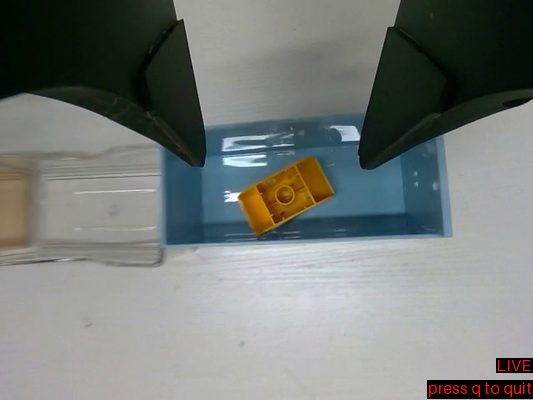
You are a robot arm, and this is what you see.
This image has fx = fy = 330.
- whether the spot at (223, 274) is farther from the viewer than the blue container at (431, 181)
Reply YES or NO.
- YES
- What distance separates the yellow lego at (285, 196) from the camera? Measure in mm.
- 222 millimeters
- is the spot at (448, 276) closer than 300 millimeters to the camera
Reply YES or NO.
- YES
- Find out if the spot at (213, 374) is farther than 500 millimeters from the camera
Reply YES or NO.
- NO
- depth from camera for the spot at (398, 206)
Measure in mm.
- 249 millimeters
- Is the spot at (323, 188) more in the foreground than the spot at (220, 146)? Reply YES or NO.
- YES
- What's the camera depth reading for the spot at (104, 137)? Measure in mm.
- 293 millimeters
